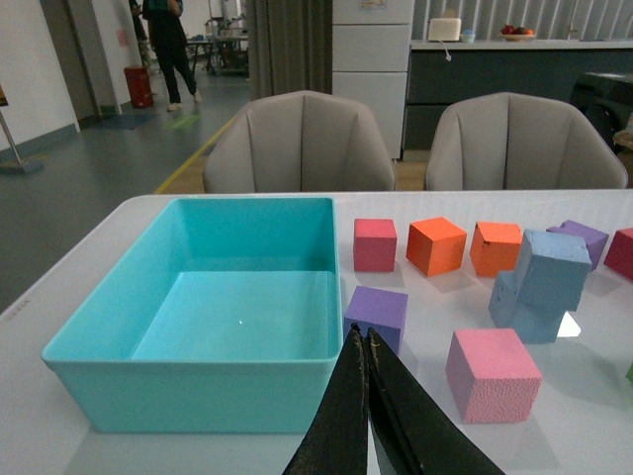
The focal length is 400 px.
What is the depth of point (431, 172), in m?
0.961
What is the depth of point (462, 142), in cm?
100.1
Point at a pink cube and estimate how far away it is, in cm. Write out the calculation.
Position in the image: (493, 373)
Endpoints: (447, 375), (540, 375)
Size in the image = 540 − 447 = 93 px
Real size ≈ 8.6 cm
Depth = focal length × real size ÷ size in the image = 400 × 8.6 ÷ 93 = 37.0 cm
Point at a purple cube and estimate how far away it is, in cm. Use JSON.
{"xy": [379, 309], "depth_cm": 41.3}
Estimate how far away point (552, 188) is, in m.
1.018
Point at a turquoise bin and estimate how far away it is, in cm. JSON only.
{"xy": [210, 332], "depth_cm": 48.0}
